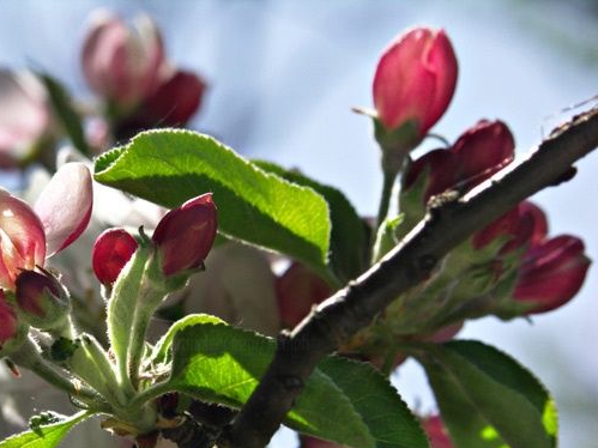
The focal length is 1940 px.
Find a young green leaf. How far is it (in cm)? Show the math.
Pixel: (320, 403)
Opposite edges: (174, 347), (426, 439)
Size in the image = √((426 − 174)² + (439 − 347)²) = 268 px
Physical size ≈ 3.3 cm
Distance = focal length × physical size / size in the image = 1940 × 3.3 / 268 = 23.9 cm
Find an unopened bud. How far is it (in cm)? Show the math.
Pixel: (415, 80)
Opposite edges: (396, 128), (433, 30)
Size in the image = √((433 − 396)² + (128 − 30)²) = 105 px
Physical size ≈ 1.5 cm
Distance = focal length × physical size / size in the image = 1940 × 1.5 / 105 = 27.7 cm
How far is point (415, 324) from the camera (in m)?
0.281
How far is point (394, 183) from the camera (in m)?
0.286
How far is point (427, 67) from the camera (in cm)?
28.4
